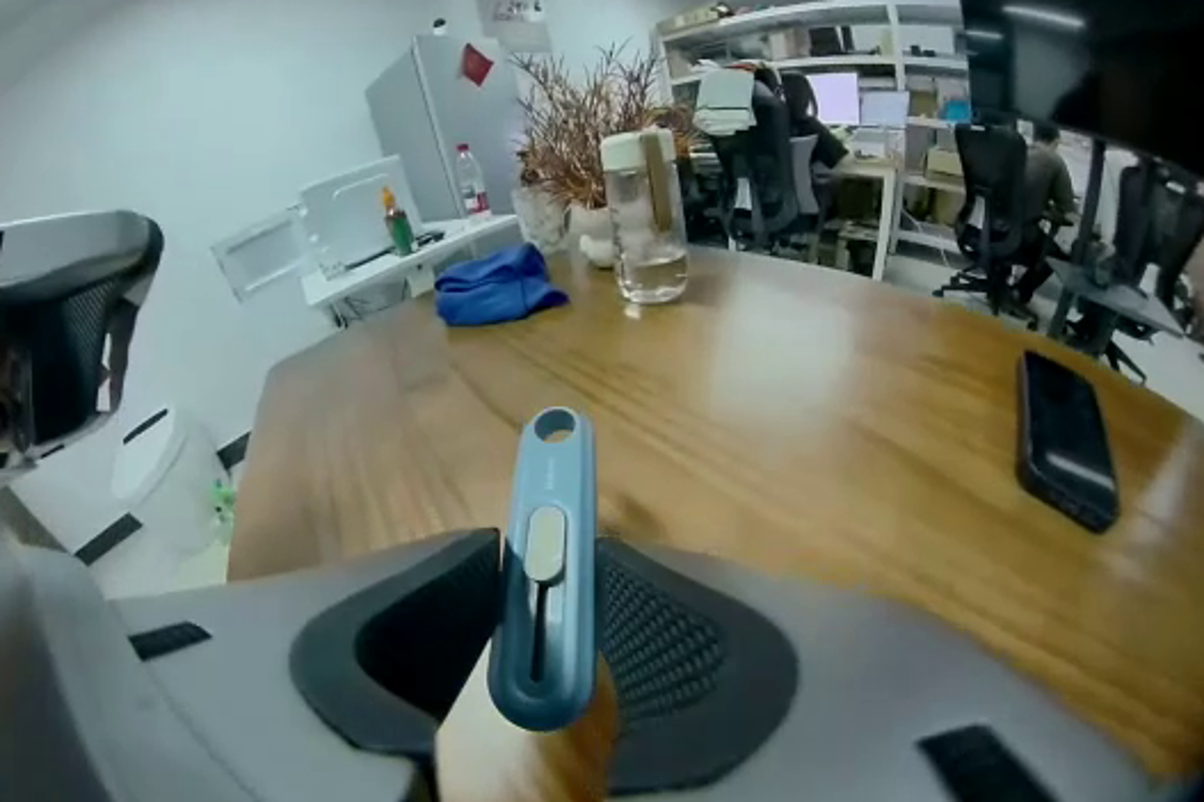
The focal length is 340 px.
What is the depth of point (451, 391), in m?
0.287
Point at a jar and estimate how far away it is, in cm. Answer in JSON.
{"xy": [645, 209], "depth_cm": 28.5}
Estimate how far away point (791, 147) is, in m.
1.232
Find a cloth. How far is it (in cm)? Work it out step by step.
Position in the image: (503, 286)
Edge pixels: (436, 309), (547, 272)
Span in pixels = √((547 − 436)² + (309 − 272)²) = 117 px
Actual span ≈ 14.6 cm
Distance from the camera = focal length × actual span ÷ span in pixels = 340 × 14.6 ÷ 117 = 42.4 cm
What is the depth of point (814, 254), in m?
1.790
